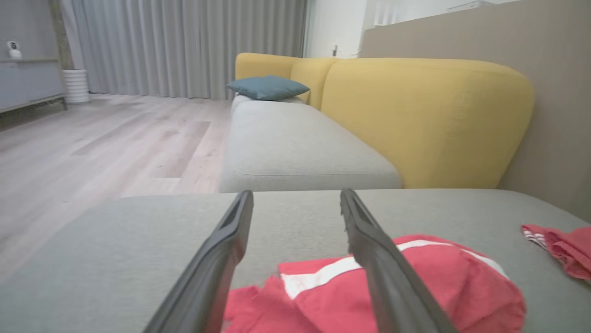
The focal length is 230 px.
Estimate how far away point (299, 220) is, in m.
0.37
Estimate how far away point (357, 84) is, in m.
1.11
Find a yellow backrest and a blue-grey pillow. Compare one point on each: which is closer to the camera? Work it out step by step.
Yellow backrest: pixel (425, 116), depth ≈ 67.9 cm
Blue-grey pillow: pixel (268, 87), depth ≈ 163.5 cm
Depths: 67.9 < 163.5
Answer: yellow backrest
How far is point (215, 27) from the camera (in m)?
3.08
